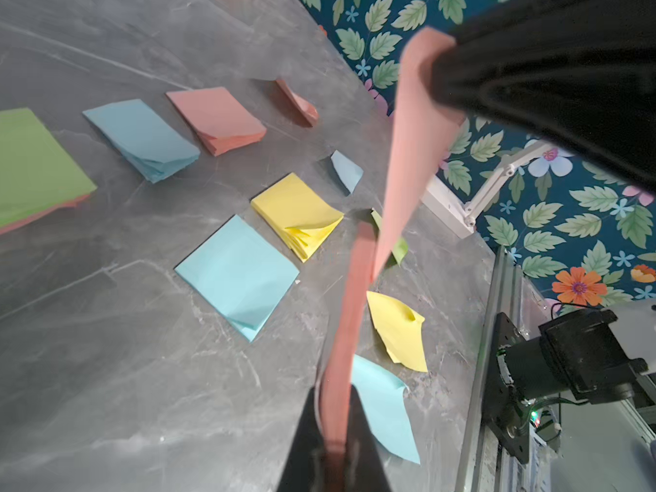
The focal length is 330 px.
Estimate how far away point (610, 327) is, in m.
0.34
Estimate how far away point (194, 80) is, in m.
0.36
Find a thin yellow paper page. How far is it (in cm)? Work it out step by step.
Pixel: (291, 207)
Edges: (271, 186), (325, 240)
Span in the image = √((325 - 271)² + (240 - 186)²) = 76 px
True span ≈ 7.9 cm
Depth = focal length · true span / span in the image = 330 · 7.9 / 76 = 34.3 cm
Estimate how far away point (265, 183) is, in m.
0.35
